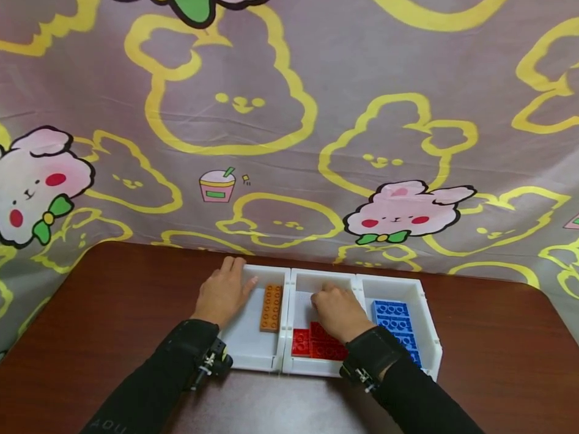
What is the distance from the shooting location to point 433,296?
619 mm

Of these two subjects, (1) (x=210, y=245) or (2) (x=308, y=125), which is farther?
(1) (x=210, y=245)

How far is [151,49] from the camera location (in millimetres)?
293

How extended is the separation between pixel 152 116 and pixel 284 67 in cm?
17.1

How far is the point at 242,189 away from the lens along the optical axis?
0.468 meters

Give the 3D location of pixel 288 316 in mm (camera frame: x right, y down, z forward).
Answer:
(-2, 180, 477)

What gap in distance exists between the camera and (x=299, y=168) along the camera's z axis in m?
0.424

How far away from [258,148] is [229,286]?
0.249m

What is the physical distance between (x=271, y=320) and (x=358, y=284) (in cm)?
17.3

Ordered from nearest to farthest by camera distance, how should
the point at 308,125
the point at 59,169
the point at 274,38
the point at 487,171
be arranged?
the point at 274,38 < the point at 308,125 < the point at 487,171 < the point at 59,169

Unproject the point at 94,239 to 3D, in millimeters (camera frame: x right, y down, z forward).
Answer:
(-423, 55, 628)

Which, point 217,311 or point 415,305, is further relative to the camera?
point 415,305

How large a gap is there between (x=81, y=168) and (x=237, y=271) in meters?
0.322

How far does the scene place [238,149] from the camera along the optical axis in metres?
0.401

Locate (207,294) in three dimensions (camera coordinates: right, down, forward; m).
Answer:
(-0.133, 0.139, 0.467)

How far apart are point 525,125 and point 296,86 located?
28.5cm

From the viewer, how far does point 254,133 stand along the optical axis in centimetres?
37.9

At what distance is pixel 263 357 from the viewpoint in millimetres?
468

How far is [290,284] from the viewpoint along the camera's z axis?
520 millimetres

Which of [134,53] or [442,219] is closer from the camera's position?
[134,53]

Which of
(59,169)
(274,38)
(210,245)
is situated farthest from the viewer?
(210,245)

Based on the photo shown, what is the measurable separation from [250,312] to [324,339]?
15.0 centimetres

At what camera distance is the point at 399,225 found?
538 millimetres
